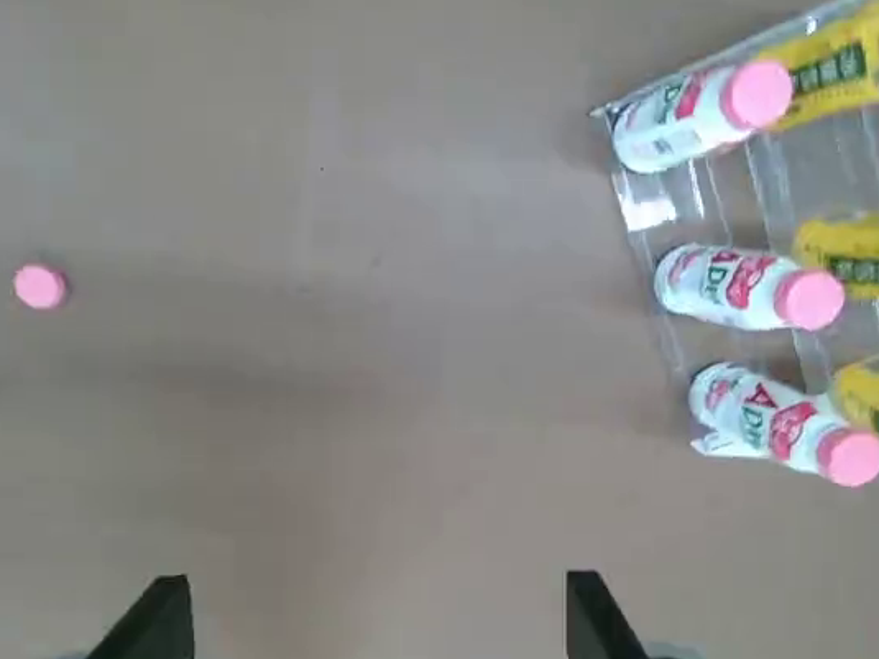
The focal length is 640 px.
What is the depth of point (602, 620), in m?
0.114
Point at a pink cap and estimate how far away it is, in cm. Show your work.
Location: (38, 288)
Opposite edges: (13, 286), (66, 286)
Apparent size = 66 − 13 = 53 px
Actual size ≈ 4.7 cm
Depth = focal length × actual size / apparent size = 640 × 4.7 / 53 = 56.8 cm
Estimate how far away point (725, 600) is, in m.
0.682
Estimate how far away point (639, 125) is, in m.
0.513
